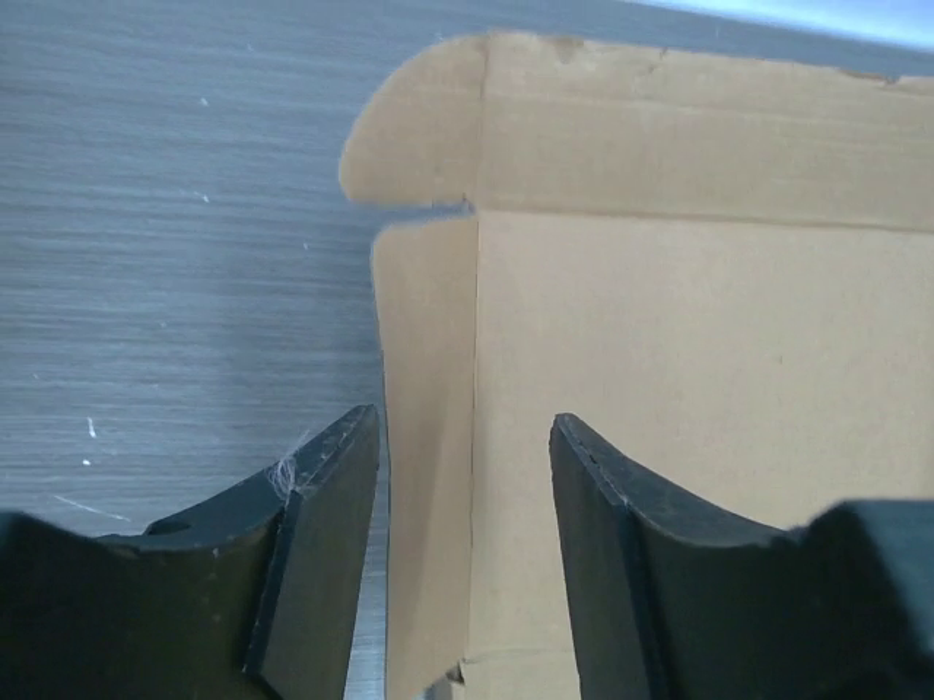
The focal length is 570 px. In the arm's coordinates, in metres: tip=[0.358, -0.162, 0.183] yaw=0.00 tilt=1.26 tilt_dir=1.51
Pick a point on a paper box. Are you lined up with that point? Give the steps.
Paper box: pixel (689, 266)
Spot straight below the gripper: (394, 496)
Offset right in the picture ≈ 0.103 m
Offset up in the picture ≈ 0.081 m
Picture right, in the arm's axes = (cos(yaw), sin(yaw)) = (cos(0.00), sin(0.00)) = (1.000, 0.000)
Picture up, in the arm's axes = (-sin(yaw), cos(yaw)) = (0.000, 1.000)
Move = offset right × picture right + offset up × picture up = 0.103 × (1.000, 0.000) + 0.081 × (0.000, 1.000) = (0.103, 0.081) m
Target = tip + move = (0.358, -0.162) + (0.103, 0.081) = (0.461, -0.081) m
Distance to move = √(0.103² + 0.081²) = 0.131 m
Lined up (within 0.02 m)? 0.131 ≥ 0.02, so no
